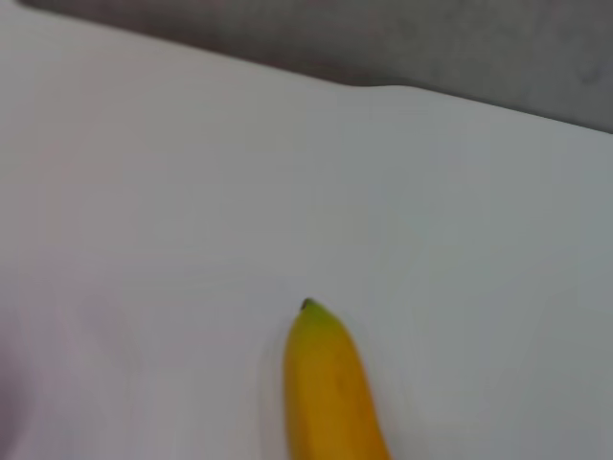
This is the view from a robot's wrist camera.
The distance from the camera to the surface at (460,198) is 0.414 m.
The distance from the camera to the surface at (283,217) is 0.375 m.
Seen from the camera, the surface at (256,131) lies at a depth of 0.433 m.
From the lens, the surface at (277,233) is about 0.364 m away.
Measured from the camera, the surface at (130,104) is 0.433 m away.
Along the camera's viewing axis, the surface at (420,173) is 0.426 m out.
